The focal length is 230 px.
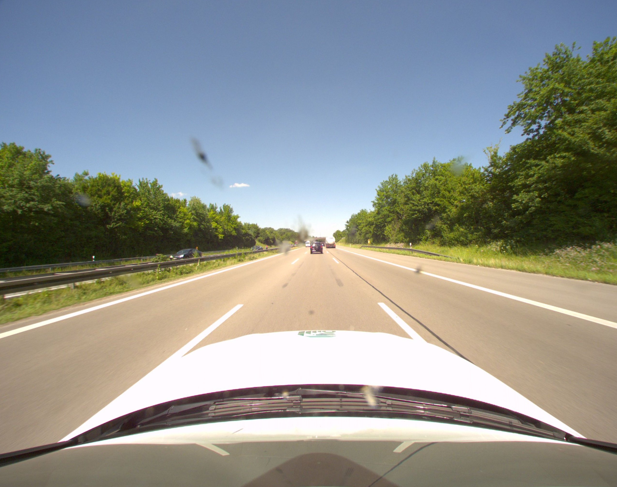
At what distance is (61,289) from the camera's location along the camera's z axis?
26.2ft

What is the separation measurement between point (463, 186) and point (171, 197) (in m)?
56.1

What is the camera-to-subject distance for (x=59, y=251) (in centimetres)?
2756

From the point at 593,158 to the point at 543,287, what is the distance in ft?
30.5

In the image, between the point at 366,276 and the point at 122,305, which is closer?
the point at 122,305

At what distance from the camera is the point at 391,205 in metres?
51.3

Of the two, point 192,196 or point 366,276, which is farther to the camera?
point 192,196

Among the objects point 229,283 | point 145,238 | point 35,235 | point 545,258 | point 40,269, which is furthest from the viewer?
point 145,238

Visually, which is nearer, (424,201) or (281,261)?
(281,261)

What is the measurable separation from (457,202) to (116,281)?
93.7 ft

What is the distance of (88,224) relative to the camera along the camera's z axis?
30.5 meters

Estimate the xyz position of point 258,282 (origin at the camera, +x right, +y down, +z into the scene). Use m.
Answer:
(-2.01, 1.54, 9.45)

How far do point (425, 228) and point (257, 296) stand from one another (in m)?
29.1

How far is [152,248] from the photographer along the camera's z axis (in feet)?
141

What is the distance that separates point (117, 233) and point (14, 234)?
41.1 feet

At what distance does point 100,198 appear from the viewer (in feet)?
108

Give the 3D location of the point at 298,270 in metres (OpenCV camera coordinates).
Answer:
(-0.54, 1.52, 13.31)

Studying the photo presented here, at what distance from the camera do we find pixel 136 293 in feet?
26.1

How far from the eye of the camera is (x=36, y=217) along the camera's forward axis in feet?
78.7

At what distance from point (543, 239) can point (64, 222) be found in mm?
46290

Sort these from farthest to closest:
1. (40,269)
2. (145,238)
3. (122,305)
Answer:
(145,238)
(40,269)
(122,305)

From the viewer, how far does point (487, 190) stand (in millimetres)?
18391

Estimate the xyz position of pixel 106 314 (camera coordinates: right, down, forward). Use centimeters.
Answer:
(-465, 162, 549)
